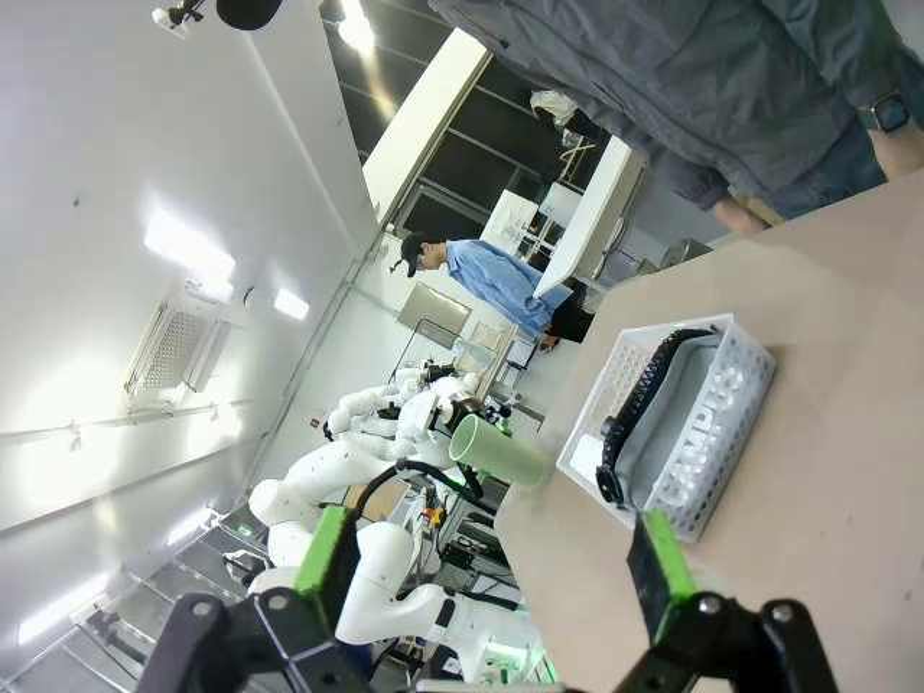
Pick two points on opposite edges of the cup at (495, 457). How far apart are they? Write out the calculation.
True size ≈ 7.2 cm
Endpoints: (488, 472), (506, 436)
Apparent size = √((506 - 488)² + (472 - 436)²) = 40 px
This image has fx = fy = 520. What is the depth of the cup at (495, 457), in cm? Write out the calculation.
Distance from the camera = focal length × true size / apparent size = 520 × 7.2 / 40 = 93.6 cm
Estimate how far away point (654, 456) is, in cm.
46.1
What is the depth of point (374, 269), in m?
5.123
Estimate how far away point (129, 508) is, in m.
2.879
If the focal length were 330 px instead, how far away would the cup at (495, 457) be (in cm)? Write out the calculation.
Distance from the camera = focal length × true size / apparent size = 330 × 7.2 / 40 = 59.4 cm
